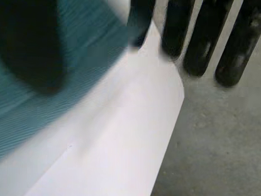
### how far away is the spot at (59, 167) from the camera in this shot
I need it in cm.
Approximately 21.1 centimeters.

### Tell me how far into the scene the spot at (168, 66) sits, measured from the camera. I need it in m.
About 0.526 meters from the camera.

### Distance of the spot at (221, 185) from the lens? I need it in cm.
The camera is 69.2 centimeters from the spot at (221, 185).

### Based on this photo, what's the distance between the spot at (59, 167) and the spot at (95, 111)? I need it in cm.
Estimated: 7.7 centimeters.

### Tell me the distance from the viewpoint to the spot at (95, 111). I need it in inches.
Maybe 10.6 inches.

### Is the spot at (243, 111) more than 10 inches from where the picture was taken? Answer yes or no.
Yes.

